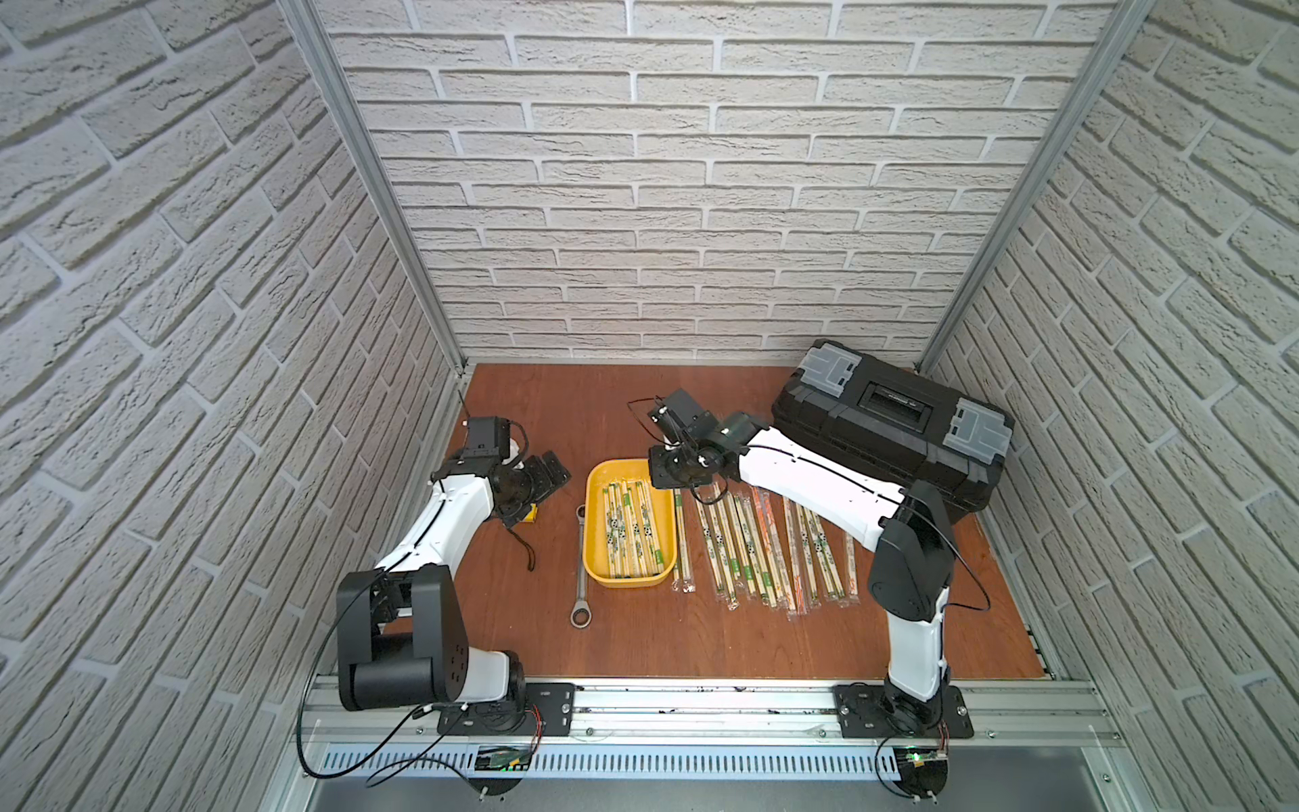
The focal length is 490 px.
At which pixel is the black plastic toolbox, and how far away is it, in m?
(900, 422), 0.898 m
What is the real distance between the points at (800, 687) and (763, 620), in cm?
11.3
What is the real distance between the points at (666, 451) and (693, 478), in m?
0.069
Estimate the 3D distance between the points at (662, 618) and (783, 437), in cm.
43.5
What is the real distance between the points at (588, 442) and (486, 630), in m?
0.419
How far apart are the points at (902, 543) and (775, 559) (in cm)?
46.3
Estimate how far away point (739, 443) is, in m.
0.599
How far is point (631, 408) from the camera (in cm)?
72.2
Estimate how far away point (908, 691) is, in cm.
64.2
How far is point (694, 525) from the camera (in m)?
0.957
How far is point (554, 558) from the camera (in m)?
0.918
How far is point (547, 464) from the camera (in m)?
0.826
